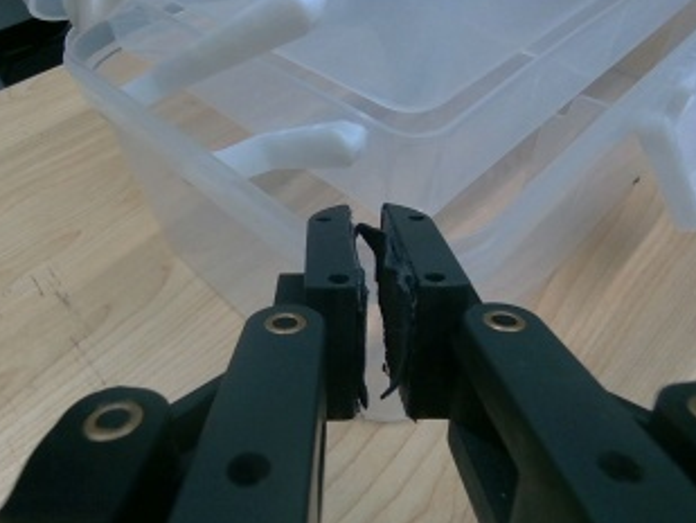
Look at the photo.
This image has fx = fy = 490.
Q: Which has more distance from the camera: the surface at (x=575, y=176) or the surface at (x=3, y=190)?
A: surface at (x=3, y=190)
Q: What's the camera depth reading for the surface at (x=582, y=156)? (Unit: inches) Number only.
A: 5.8
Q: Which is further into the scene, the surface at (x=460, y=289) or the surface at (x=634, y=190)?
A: surface at (x=634, y=190)
